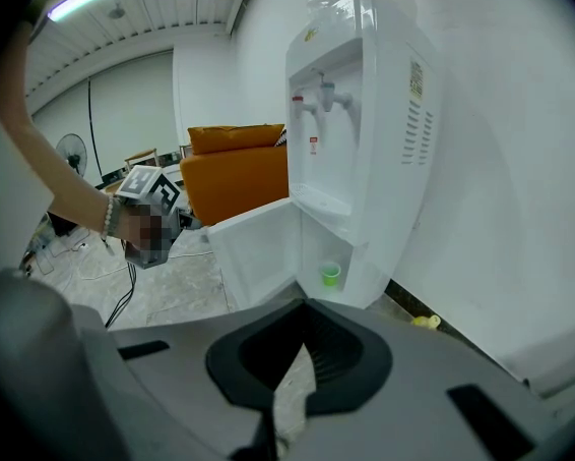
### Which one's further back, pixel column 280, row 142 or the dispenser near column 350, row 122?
Pixel column 280, row 142

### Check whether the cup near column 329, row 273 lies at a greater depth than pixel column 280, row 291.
No

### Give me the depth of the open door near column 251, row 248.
Roughly 0.482 m

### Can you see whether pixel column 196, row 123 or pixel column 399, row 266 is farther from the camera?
Pixel column 196, row 123

